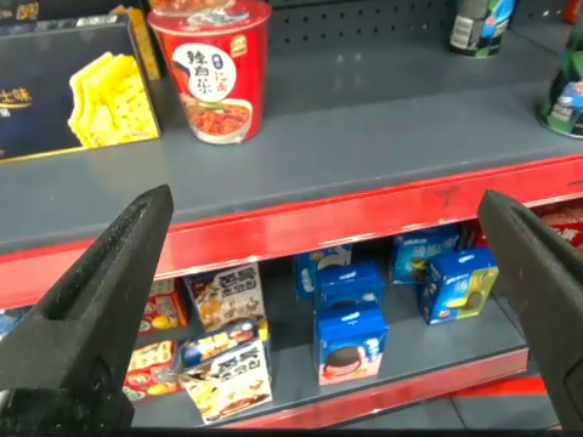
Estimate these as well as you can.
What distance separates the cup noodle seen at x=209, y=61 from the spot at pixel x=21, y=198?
0.188m
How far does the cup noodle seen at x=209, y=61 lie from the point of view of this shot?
0.310m
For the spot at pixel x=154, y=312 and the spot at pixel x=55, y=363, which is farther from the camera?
The spot at pixel x=154, y=312
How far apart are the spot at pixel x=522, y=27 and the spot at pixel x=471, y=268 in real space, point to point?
0.358m
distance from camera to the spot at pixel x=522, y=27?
0.567m
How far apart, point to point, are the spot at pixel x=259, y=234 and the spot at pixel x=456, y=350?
0.500m
